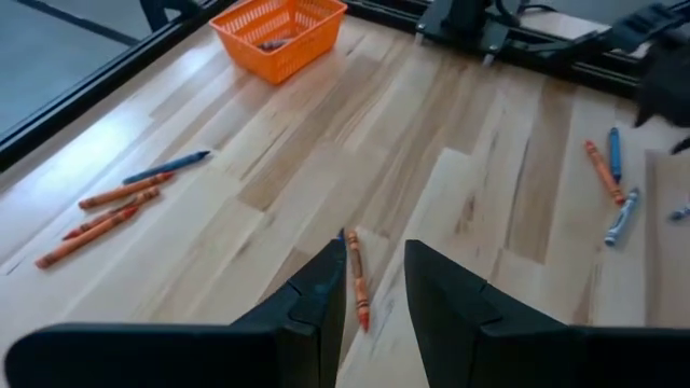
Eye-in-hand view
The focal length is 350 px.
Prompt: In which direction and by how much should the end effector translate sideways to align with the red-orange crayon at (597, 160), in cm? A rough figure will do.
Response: 28 right

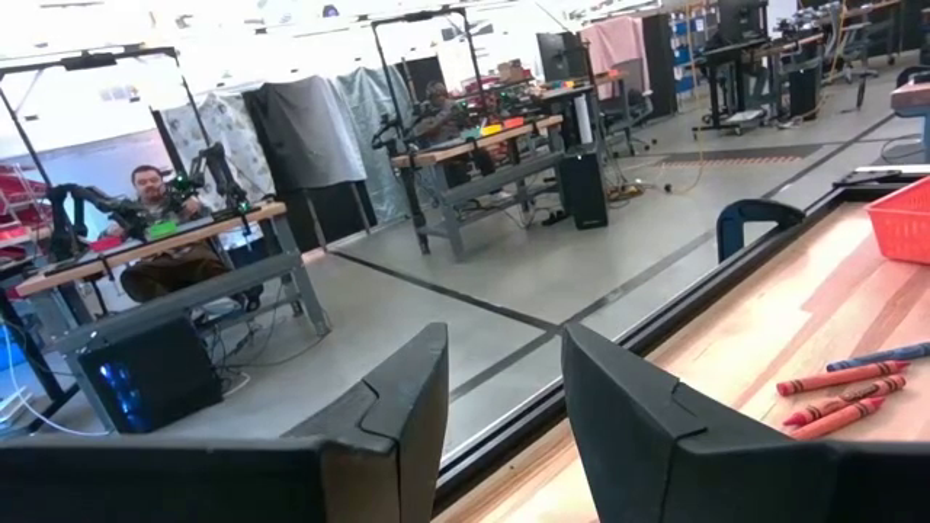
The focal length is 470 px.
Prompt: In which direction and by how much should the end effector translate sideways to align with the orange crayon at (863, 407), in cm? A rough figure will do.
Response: 25 right

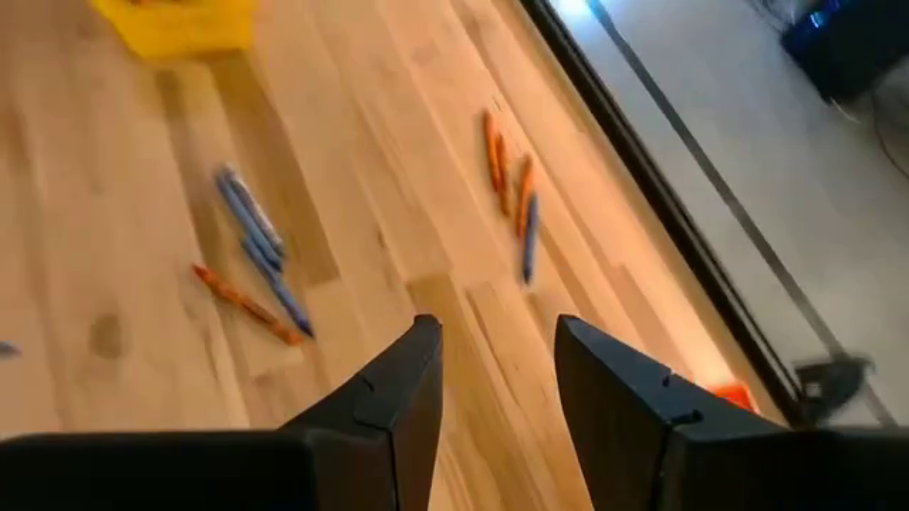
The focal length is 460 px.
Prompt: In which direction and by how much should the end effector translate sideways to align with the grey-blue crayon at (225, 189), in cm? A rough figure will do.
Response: 20 left

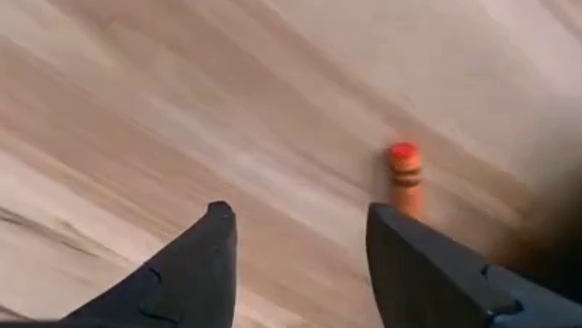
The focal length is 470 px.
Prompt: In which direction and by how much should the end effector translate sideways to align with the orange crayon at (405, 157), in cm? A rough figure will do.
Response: 3 right

